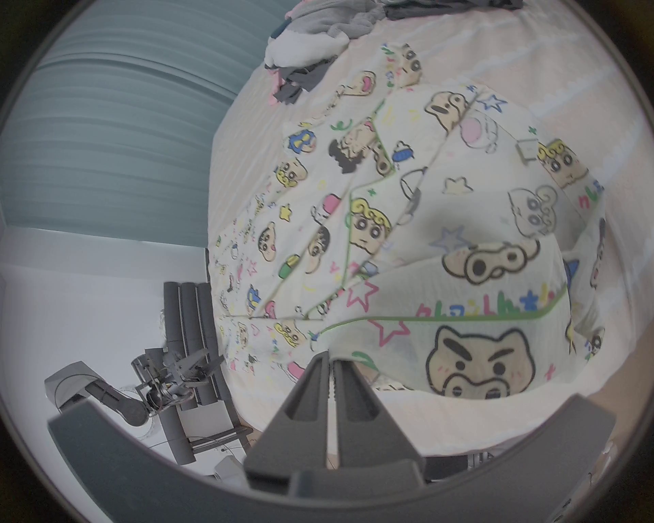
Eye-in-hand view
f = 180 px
Say how far the point at (179, 271) is from the point at (261, 241). (in inches) Roughly is fine.
78 inches
Which is the more faraway one, the point at (273, 271) or the point at (394, 217)?
The point at (273, 271)
I'd like the distance from the camera to the point at (228, 214). (in inches) Roughly is fine.
16 inches
